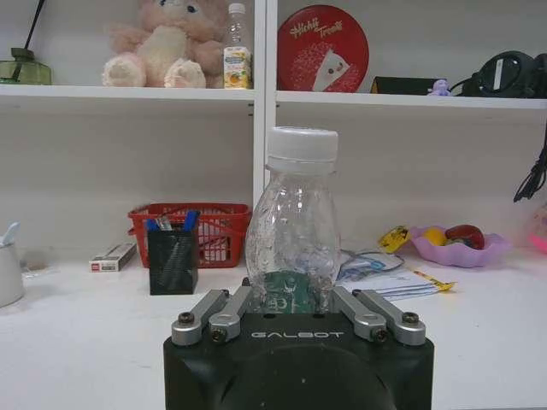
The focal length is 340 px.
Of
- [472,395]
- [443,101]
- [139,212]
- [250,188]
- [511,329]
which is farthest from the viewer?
[250,188]

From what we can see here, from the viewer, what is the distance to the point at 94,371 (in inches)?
13.35

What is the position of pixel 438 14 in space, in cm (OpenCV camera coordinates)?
(38.5, -44.7, 76.9)

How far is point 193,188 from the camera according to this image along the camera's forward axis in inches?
31.01

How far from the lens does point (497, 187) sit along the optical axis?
843 millimetres

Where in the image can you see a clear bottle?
(292, 224)

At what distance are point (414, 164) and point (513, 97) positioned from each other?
0.246m

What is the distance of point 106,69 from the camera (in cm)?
56.0

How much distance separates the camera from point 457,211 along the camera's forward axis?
844 millimetres

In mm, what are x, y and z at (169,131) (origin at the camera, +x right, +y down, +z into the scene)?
(-233, -174, 766)

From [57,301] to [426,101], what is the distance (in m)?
0.675

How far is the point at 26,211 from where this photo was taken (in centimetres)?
77.0

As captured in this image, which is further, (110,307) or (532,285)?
(532,285)

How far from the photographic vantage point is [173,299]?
0.513 metres

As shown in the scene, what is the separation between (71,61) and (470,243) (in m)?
0.968

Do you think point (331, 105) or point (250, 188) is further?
point (250, 188)

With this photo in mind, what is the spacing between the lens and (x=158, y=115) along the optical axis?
74.0 centimetres

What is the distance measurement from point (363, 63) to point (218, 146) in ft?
1.198
